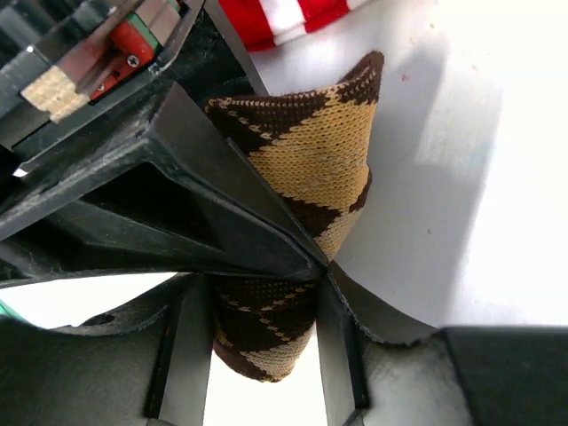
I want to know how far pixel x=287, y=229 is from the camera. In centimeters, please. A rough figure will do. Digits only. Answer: 10
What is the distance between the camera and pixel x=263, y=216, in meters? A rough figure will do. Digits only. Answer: 0.09
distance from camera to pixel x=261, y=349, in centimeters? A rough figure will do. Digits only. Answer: 13
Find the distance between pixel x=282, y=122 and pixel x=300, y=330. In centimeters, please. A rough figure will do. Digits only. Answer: 8
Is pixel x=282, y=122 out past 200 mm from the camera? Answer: no
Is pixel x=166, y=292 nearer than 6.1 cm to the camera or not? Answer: no
